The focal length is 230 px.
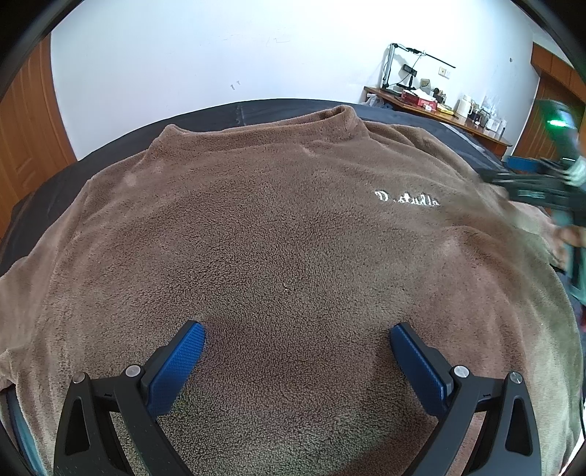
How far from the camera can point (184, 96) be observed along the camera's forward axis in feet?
3.390

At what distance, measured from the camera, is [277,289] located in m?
0.120

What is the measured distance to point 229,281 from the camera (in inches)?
4.78

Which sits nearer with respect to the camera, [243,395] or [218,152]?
[243,395]

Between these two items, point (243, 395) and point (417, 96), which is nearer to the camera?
point (243, 395)

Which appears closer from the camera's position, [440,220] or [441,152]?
[440,220]

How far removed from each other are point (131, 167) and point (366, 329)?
0.894 feet

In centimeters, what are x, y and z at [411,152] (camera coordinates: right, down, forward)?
(13.9, -12.6, 22.6)

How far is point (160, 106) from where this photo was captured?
102.1 centimetres

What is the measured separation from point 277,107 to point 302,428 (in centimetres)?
41.8

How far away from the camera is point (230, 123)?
28.5cm

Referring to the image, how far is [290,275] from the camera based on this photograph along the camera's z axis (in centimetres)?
12.6

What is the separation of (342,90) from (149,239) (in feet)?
5.628

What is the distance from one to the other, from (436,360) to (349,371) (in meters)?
0.041

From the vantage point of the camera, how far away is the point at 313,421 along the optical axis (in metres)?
0.079

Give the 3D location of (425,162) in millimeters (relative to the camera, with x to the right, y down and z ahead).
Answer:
(151, -109, 215)

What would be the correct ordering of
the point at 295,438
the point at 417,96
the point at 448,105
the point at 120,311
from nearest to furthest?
the point at 295,438, the point at 120,311, the point at 417,96, the point at 448,105

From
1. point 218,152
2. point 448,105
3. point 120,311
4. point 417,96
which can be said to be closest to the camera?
point 120,311

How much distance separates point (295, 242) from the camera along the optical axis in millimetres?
138

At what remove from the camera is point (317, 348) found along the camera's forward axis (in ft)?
0.331

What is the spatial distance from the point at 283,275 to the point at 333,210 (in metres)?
0.062

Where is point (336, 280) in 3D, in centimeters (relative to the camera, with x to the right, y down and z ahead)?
(2.2, 1.4, 12.5)

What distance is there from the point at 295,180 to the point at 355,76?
166.4cm
